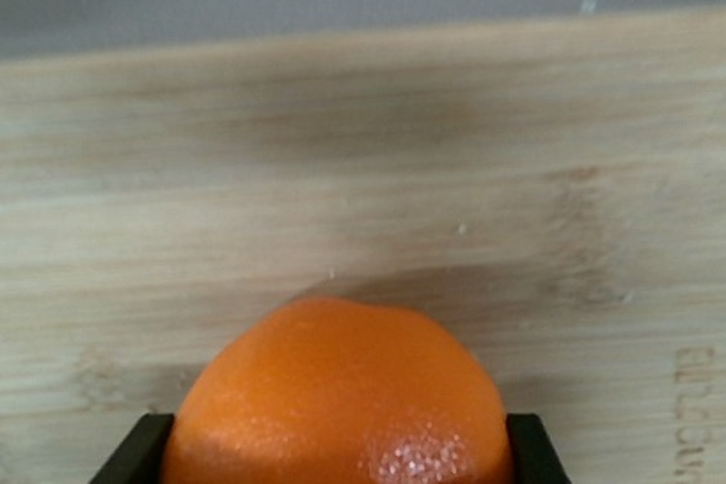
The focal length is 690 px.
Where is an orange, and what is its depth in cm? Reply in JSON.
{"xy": [336, 465], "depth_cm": 12.1}
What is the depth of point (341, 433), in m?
0.12
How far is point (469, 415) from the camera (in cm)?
13.2
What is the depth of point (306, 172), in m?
0.16
